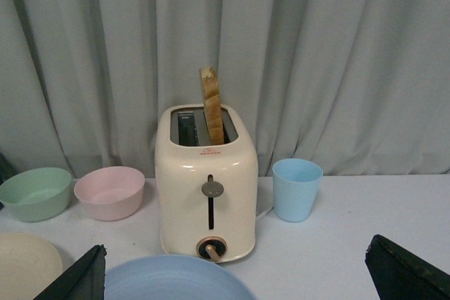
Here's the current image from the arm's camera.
how wide would u say the light blue cup is
A) 0.103 metres B) 0.066 metres
-> B
What is the distance between the camera and the light blue cup?
A) 0.467 metres B) 0.225 metres
-> A
Please estimate the real-world length of the light blue cup, taking its longest visible dimension.
A) 0.186 metres B) 0.101 metres
-> B
Looking at this photo, what's the depth of the toaster?
A) 0.193 metres B) 0.353 metres C) 0.106 metres D) 0.645 metres
-> B
